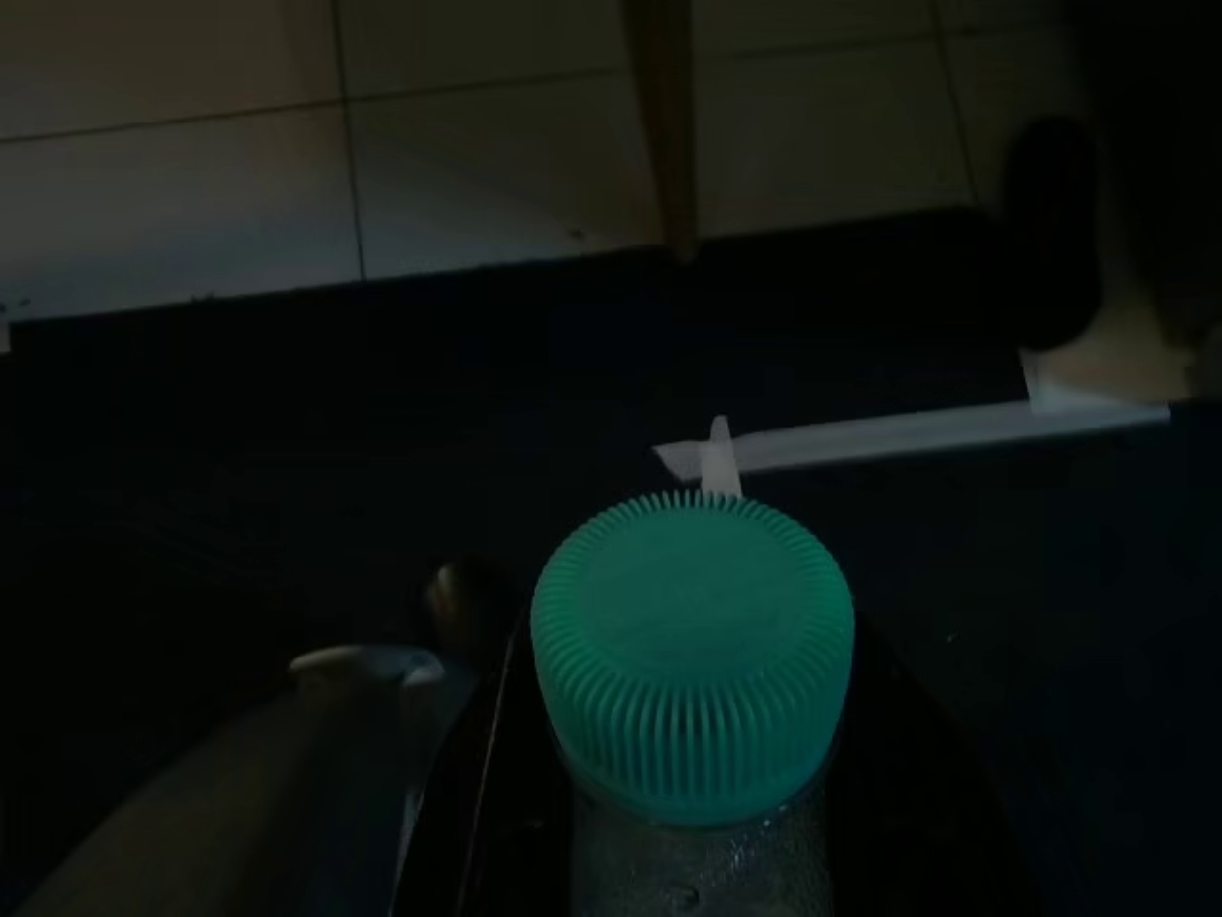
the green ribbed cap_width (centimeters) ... 2.8
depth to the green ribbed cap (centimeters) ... 7.0
